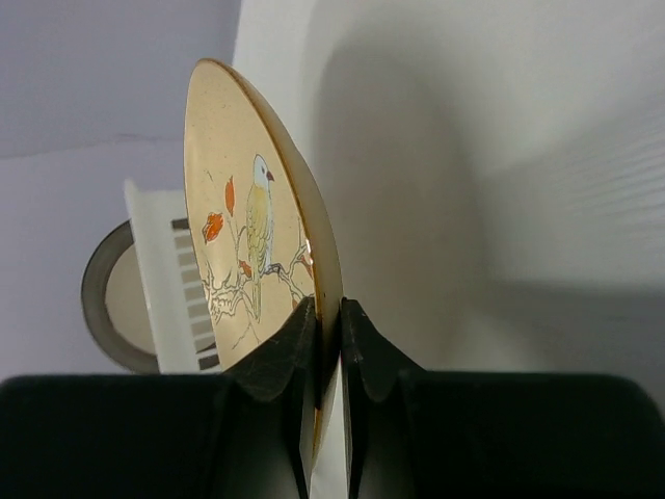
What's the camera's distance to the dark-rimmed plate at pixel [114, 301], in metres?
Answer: 0.514m
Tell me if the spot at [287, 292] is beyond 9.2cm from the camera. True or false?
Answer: True
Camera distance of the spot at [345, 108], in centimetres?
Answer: 21.4cm
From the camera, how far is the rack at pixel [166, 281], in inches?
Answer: 17.4in
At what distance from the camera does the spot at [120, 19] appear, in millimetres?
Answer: 446mm
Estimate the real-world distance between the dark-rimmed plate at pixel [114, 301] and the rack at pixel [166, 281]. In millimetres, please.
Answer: 123mm
